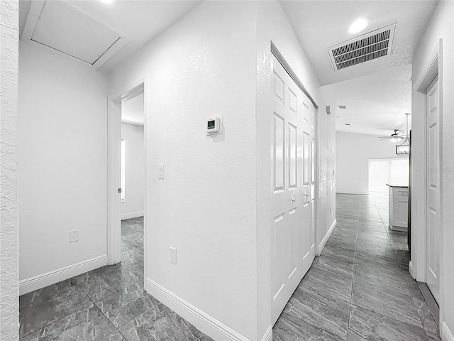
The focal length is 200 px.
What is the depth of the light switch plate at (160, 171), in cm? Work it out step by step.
Opposite edges: (161, 164), (161, 179)
True size: about 13.9 cm
Size in pixels = 179 - 164 = 15 px
Depth = focal length * true size / size in pixels = 200 * 13.9 / 15 = 185.3 cm
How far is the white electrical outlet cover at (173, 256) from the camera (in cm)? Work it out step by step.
Opposite edges: (173, 247), (173, 264)
True size: about 13.9 cm
Size in pixels = 264 - 247 = 17 px
Depth = focal length * true size / size in pixels = 200 * 13.9 / 17 = 163.5 cm
